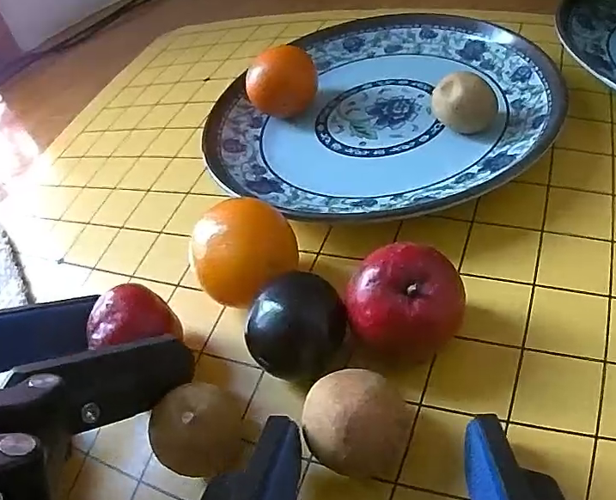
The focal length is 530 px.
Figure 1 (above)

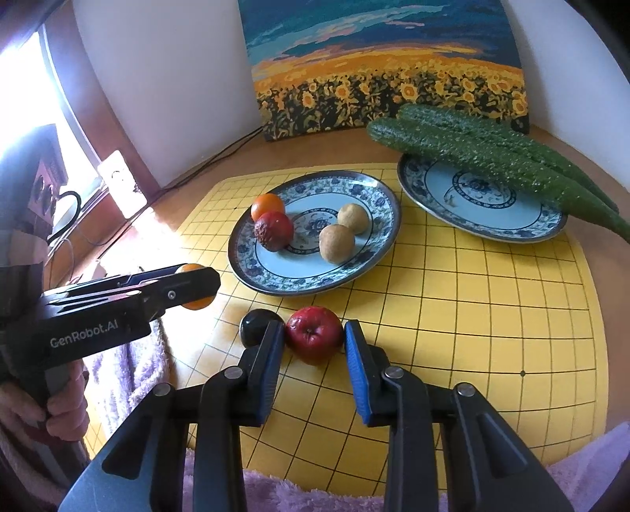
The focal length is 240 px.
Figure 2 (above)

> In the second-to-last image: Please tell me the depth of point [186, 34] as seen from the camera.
Around 14.0 inches.
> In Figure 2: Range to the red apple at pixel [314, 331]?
Around 4.5 inches.
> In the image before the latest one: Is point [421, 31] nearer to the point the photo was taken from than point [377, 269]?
Nope.
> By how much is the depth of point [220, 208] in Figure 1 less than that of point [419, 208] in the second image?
1.4 inches.
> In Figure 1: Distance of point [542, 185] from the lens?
Around 6.8 inches.
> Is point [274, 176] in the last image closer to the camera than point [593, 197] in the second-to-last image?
Nope.
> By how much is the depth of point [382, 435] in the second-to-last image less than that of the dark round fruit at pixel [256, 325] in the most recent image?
1.0 inches.
